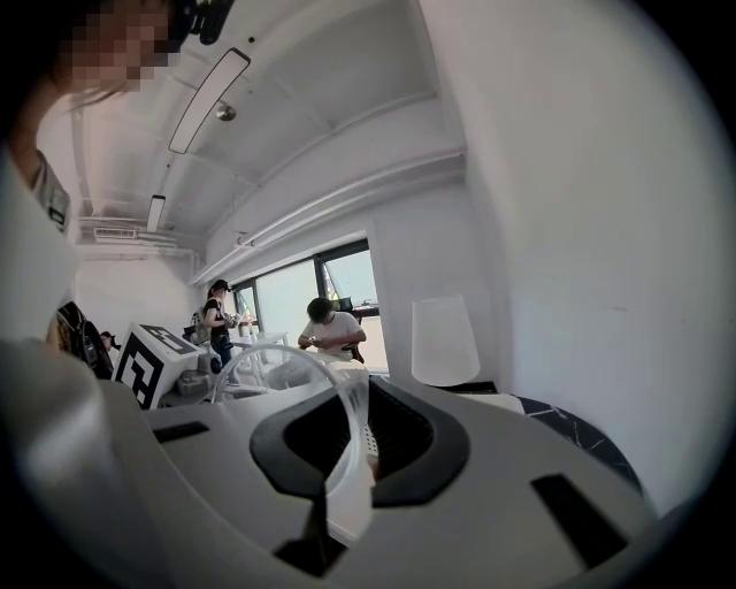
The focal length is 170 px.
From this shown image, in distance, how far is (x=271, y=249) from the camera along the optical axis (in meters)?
2.40

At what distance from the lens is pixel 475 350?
0.33 m

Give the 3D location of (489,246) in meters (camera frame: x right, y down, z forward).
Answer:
(0.884, -0.339, 1.103)

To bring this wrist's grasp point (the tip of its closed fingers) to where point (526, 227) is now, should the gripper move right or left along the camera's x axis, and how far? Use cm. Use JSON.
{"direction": "right", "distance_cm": 64.9}

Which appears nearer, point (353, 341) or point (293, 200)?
point (353, 341)

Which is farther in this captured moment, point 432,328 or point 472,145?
point 472,145

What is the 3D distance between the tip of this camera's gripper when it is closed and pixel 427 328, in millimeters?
274

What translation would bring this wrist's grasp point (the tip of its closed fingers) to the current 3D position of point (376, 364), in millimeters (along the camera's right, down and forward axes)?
(119, 892, 2117)

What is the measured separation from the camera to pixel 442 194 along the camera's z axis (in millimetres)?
1426

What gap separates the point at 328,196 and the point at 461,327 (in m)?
1.47

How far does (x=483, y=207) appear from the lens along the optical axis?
1.00 m

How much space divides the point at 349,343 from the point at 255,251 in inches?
85.58

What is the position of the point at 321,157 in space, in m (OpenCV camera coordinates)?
(-0.571, -1.664, 1.774)

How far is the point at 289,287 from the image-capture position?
274.7cm

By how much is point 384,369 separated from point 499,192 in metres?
2.15

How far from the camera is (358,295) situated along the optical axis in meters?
2.29

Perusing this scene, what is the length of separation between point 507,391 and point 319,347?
1582mm

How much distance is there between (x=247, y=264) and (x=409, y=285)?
110.32 inches

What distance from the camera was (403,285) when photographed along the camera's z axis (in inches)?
65.79

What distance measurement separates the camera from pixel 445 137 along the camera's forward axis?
3.969 ft

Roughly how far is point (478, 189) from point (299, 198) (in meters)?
1.93

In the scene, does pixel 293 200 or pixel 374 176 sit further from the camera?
pixel 293 200

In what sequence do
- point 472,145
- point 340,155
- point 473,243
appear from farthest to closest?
1. point 340,155
2. point 473,243
3. point 472,145

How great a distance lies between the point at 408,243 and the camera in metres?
1.61

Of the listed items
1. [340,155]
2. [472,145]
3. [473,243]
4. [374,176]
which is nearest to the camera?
[472,145]

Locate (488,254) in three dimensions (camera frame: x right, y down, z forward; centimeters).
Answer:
(93.2, -29.9, 118.4)

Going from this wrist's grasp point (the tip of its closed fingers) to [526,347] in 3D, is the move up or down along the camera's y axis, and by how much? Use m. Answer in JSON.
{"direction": "down", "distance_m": 0.227}
